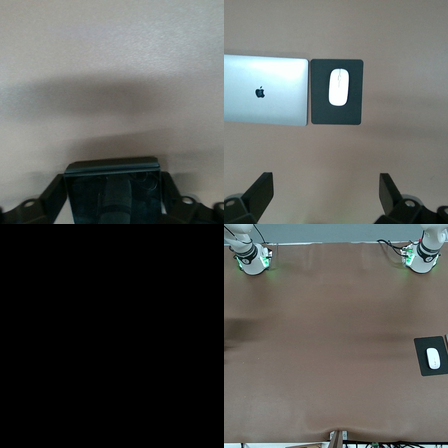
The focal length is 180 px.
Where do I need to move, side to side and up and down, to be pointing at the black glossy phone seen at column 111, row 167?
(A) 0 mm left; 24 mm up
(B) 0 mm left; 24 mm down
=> (A) 0 mm left; 24 mm up
